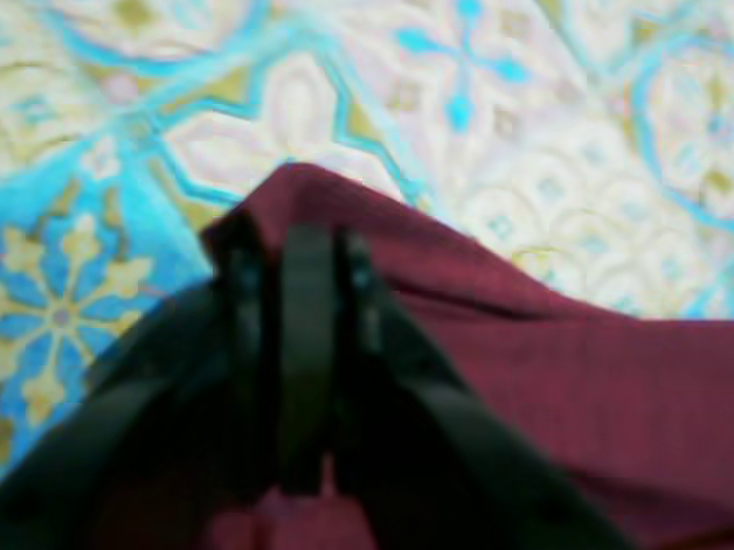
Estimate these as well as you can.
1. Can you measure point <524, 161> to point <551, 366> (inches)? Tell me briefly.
Roughly 3.3 in.
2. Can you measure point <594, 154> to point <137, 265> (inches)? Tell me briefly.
Roughly 7.3 in.
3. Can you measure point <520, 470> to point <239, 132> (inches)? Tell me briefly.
Roughly 6.9 in.
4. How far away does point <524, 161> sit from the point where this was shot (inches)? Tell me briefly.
The camera is 10.2 in from point <524, 161>.
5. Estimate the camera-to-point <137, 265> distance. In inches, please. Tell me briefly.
Close to 7.7 in.
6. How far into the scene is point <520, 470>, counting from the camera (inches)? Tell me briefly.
About 2.8 in from the camera.
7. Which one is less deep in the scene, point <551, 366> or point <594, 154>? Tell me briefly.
Point <551, 366> is closest.
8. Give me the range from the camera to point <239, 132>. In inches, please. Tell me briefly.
That's 8.6 in.
